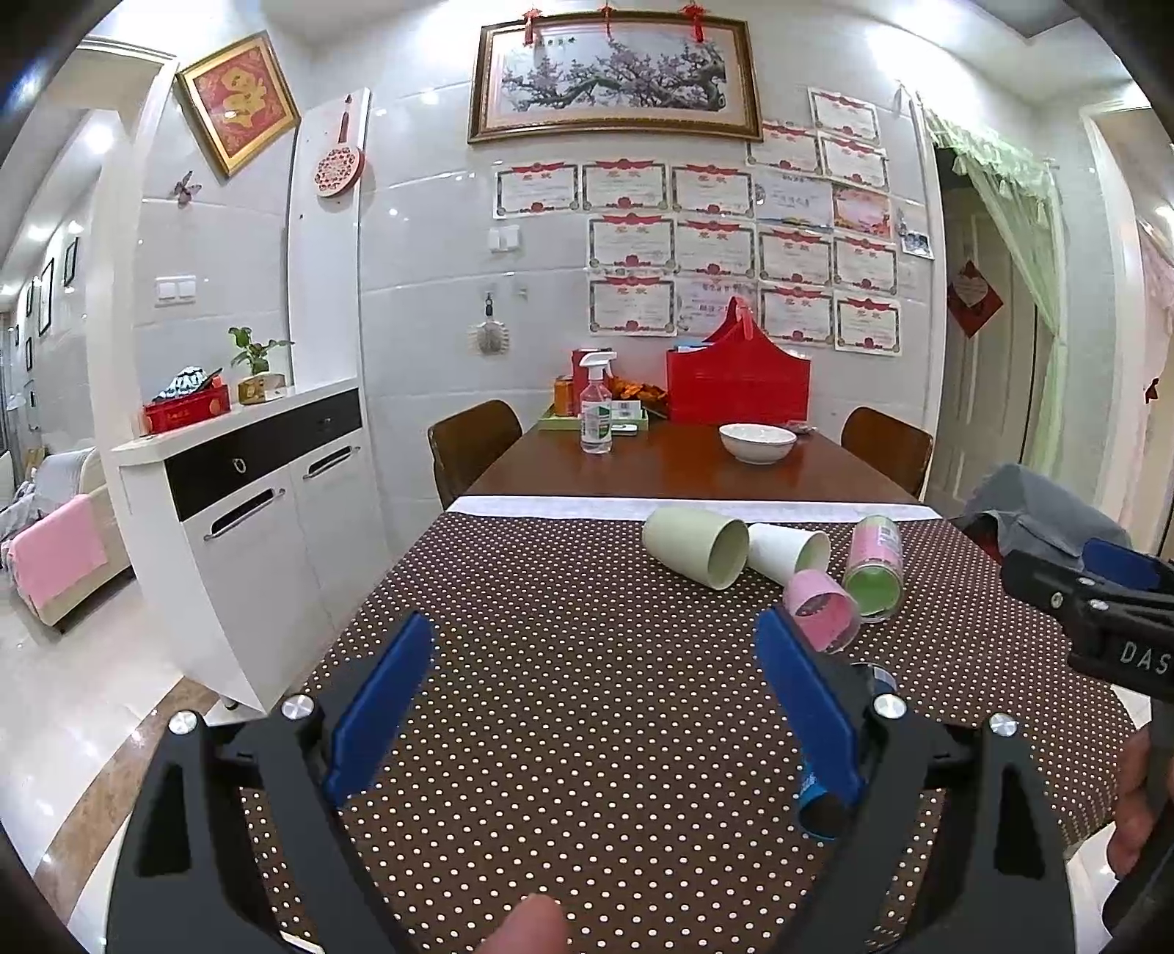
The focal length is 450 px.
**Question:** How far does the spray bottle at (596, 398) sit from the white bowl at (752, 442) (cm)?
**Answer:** It comes to 34.3 centimeters.

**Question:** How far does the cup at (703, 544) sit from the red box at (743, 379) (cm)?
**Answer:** It comes to 89.9 centimeters.

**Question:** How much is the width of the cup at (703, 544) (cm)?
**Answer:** 7.3 centimeters, roughly.

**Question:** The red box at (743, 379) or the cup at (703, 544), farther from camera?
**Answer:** The red box, by depth.

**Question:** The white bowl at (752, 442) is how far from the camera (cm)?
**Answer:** It's roughly 87.0 centimeters from the lens.

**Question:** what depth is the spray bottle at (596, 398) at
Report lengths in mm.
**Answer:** Close to 968 millimeters.

